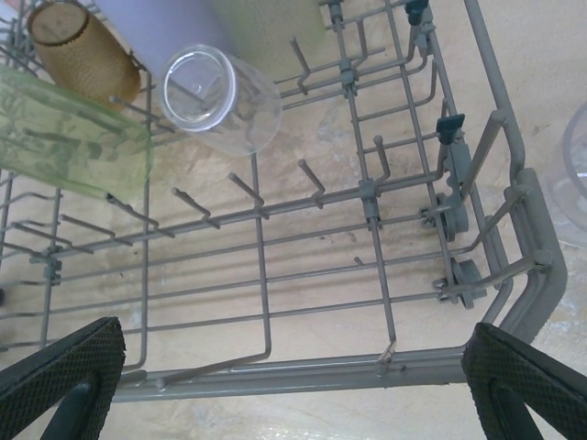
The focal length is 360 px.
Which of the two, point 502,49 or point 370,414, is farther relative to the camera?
point 502,49

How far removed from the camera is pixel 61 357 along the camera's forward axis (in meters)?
0.073

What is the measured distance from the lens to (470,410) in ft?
0.793

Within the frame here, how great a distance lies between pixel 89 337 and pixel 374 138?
26.8cm

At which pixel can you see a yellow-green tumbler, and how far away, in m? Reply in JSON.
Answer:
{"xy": [64, 137], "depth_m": 0.256}

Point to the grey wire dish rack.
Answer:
(514, 192)

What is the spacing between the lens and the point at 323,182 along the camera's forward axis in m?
0.320

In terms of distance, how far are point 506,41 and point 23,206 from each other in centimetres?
53.4

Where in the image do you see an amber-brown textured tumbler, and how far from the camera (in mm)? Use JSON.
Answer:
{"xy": [83, 55], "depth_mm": 294}

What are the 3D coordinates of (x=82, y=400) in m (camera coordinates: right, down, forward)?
(-0.048, 0.042, 0.083)

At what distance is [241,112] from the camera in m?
0.244

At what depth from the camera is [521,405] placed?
81 mm

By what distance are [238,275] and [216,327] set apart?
4.8cm

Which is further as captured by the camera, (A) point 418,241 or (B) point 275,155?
(B) point 275,155

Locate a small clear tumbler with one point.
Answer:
(221, 102)

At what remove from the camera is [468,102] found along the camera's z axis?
299 millimetres

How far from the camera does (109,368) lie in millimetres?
90

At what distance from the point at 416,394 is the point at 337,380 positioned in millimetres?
161

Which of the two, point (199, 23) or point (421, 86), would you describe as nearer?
point (199, 23)

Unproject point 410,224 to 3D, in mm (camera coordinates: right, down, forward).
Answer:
(94, 5, 286)

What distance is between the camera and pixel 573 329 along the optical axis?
0.776 ft
